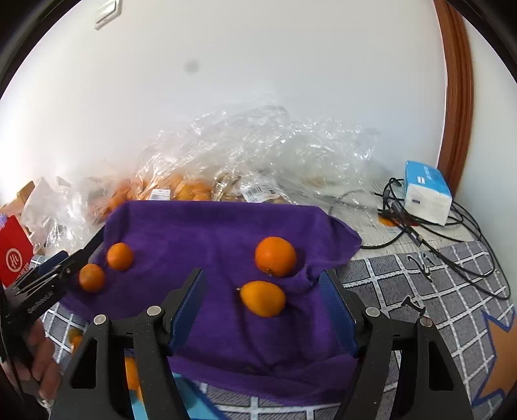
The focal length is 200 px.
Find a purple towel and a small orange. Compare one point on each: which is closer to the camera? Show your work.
Purple towel: at (288, 358), depth ≈ 13.1 cm
Small orange: at (275, 256), depth ≈ 18.5 cm
Comparison: 13.1 < 18.5
Answer: purple towel
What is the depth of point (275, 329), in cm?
15.5
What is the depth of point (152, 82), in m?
0.29
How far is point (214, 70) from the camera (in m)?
0.28
